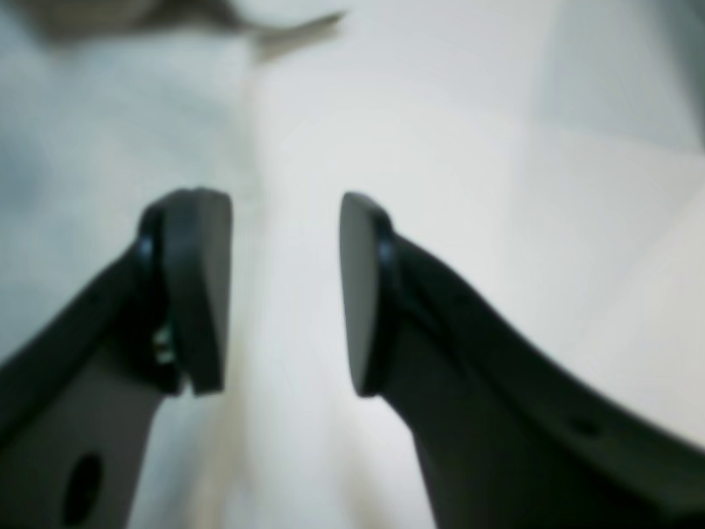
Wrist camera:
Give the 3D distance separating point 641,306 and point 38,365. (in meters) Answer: 0.346 meters
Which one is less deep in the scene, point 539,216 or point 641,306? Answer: Point 539,216
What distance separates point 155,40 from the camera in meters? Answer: 0.172 meters
